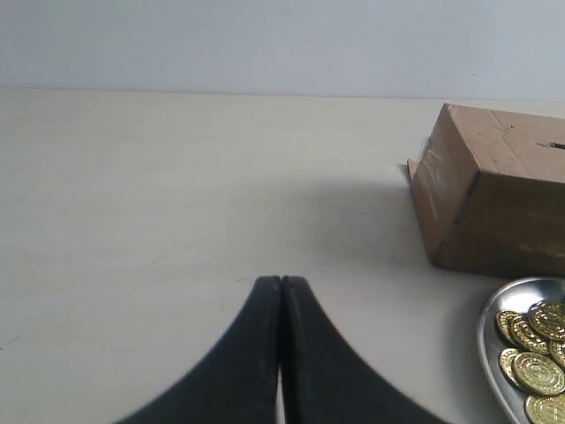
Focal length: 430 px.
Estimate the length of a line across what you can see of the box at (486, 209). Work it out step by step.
True size ≈ 16.0 cm
Opposite edges: (486, 109), (486, 274)
Apparent size = 274 − 109 = 165 px
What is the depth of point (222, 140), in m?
0.549
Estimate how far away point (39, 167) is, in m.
0.459
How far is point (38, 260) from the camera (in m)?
0.353
